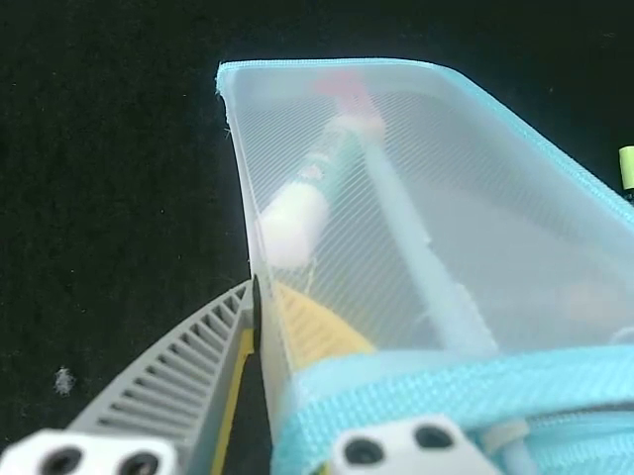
> I'm wondering how far the spot at (118, 447) is from the spot at (380, 20). Measure in cm. Number only.
23.9
> What is the distance between the spot at (50, 64) and the spot at (125, 391), measured point to point in cm? Number only.
19.7
> How much more distant from the viewpoint is the spot at (140, 335) than the spot at (456, 453) in cm? Number only.
14.4
> The spot at (125, 391) nearer to the lens than the spot at (380, 20)?
Yes
